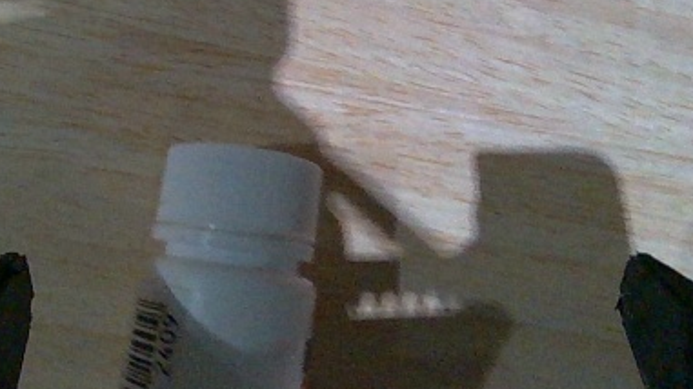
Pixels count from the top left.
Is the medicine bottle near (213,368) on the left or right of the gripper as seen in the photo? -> left
